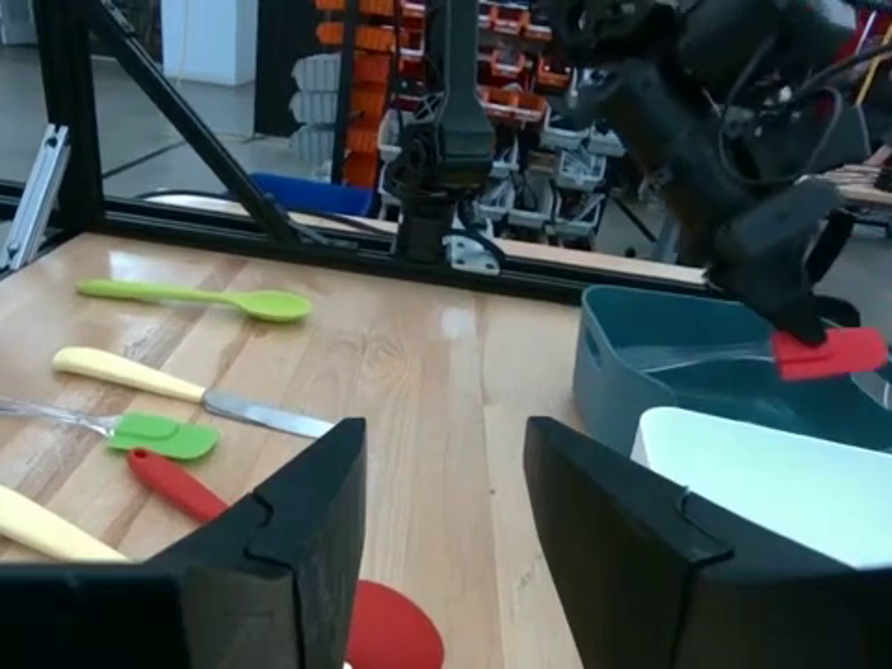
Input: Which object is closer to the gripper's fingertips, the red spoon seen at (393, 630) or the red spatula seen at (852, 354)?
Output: red spoon
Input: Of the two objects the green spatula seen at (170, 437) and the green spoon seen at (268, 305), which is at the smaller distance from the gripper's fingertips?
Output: green spatula
